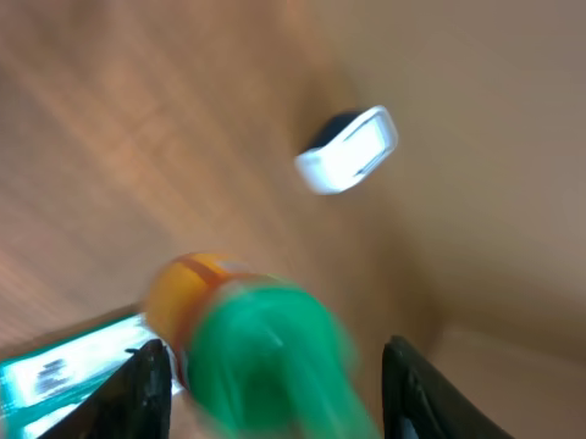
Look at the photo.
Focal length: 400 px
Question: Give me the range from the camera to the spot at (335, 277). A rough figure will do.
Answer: About 0.72 metres.

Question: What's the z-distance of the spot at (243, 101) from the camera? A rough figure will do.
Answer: About 0.54 metres.

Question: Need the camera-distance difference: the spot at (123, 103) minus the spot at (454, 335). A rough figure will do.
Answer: About -0.67 metres.

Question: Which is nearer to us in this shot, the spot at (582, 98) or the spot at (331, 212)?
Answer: The spot at (582, 98).

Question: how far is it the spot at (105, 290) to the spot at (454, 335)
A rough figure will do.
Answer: About 0.97 metres.

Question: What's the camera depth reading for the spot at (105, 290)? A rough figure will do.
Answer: About 0.43 metres.

